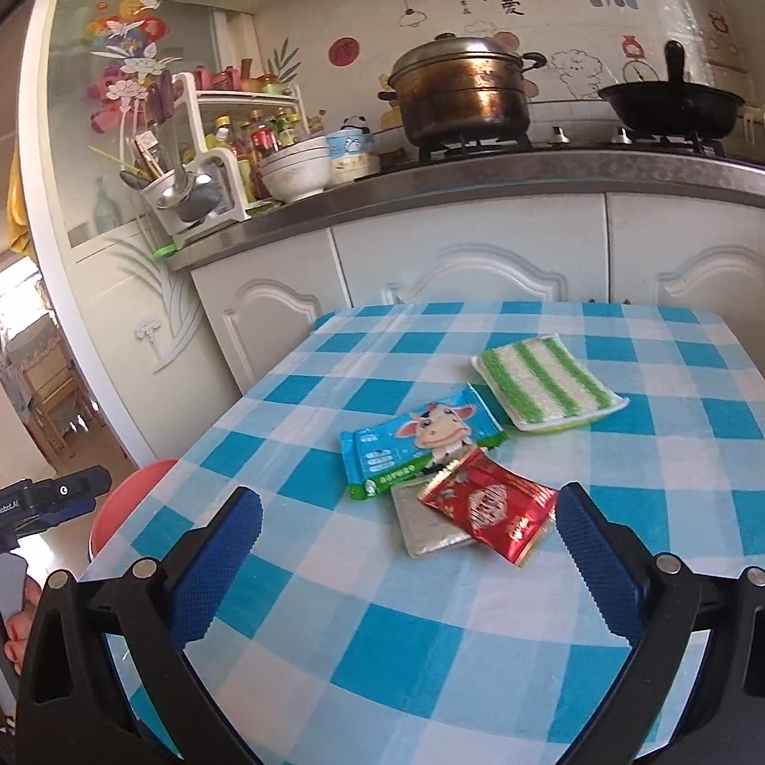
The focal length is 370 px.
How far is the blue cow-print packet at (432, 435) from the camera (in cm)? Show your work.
Actual size: about 12.0 cm
Opposite edges: (345, 469), (491, 413)
Apparent size = sqrt((491 - 345)^2 + (469 - 413)^2) = 156 px
Depth = focal length * actual size / apparent size = 370 * 12.0 / 156 = 28.5 cm
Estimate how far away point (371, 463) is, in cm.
26.0
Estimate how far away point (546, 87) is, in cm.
65.2
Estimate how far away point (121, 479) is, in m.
1.381
